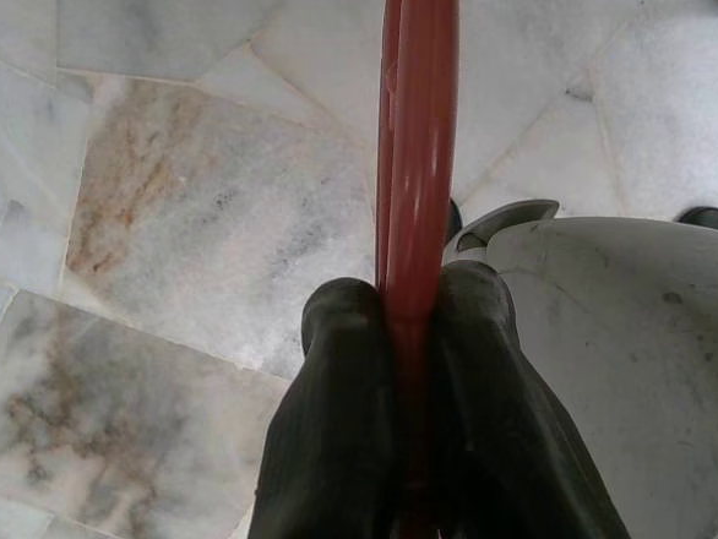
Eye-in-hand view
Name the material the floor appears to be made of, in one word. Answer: Marble
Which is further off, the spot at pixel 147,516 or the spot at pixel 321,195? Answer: The spot at pixel 147,516, it's more distant.
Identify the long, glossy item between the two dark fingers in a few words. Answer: A red plastic bar
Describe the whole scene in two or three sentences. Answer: Two dark gripper fingers reach up from the bottom of the view, with a glossy red bar running between them to the top edge. Below is a floor of pale marble pieces with grey and brown veining. A large, rounded, off-white object with a grey tab-like part on its upper left sits at the right.
